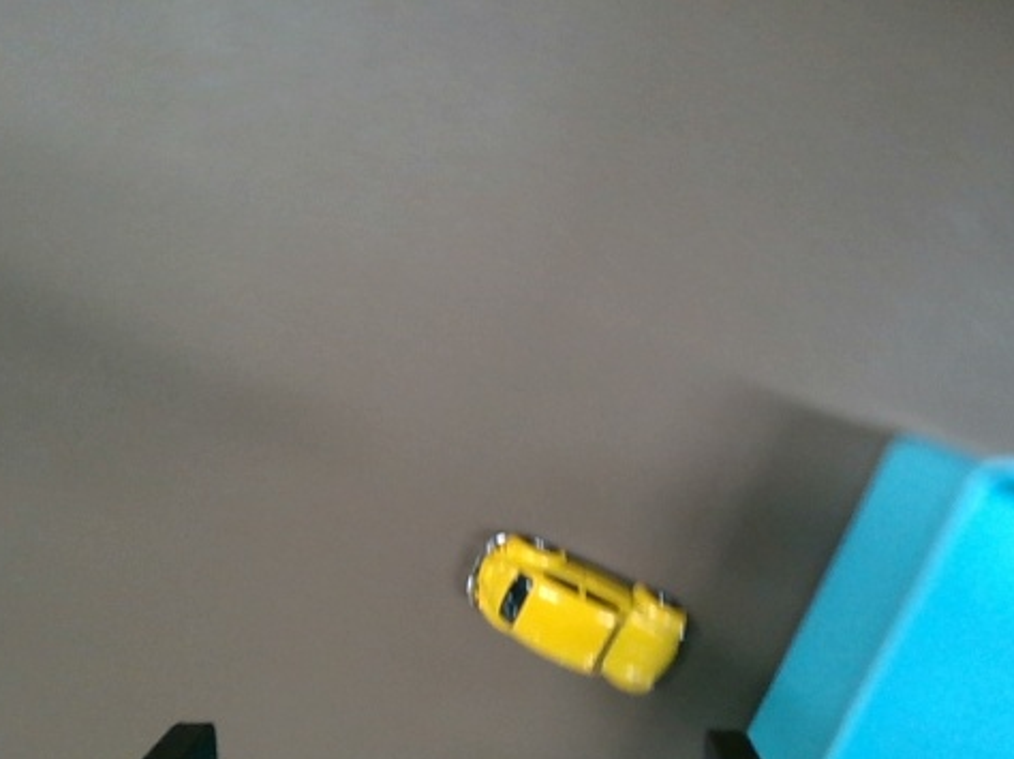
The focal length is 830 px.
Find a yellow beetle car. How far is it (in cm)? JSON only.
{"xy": [595, 623], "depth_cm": 39.4}
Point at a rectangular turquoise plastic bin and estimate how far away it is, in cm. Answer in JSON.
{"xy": [980, 708], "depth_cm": 41.6}
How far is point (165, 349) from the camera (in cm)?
40.9
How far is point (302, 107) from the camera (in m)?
0.38
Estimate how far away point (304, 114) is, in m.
0.38
